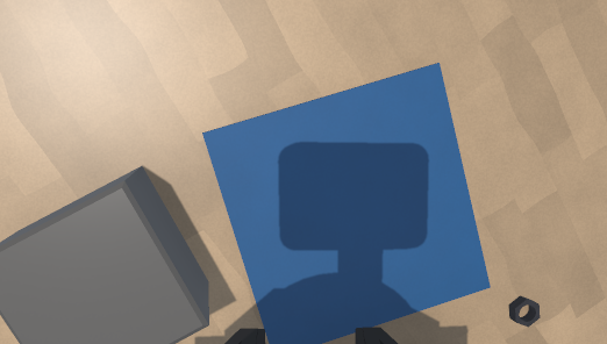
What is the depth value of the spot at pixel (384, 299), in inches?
8.4 in
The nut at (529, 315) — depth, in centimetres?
22.5 cm
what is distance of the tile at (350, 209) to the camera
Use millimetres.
208 mm
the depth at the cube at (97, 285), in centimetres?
15.4 cm
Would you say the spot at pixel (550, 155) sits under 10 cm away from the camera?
nope
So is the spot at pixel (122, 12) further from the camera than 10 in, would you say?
nope
